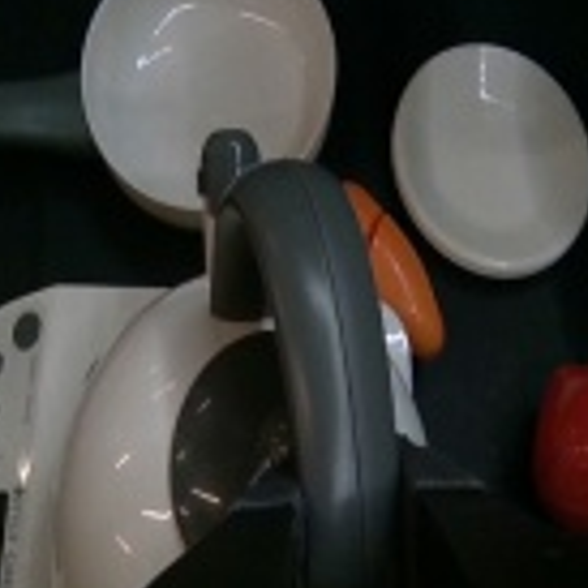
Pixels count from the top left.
Prompt: Identify the one closer to the camera: the spot at (x=384, y=469) or the spot at (x=285, y=32). Return JSON.
Response: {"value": "spot at (x=384, y=469)"}

Prompt: Find which of the spot at (x=173, y=19) and the spot at (x=83, y=328) lies farther from the camera. Return JSON.
Response: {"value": "spot at (x=173, y=19)"}

Prompt: Next, the distance between the spot at (x=384, y=469) and the spot at (x=173, y=19). (Unit: millimeters) Return JSON.
Response: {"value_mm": 263}

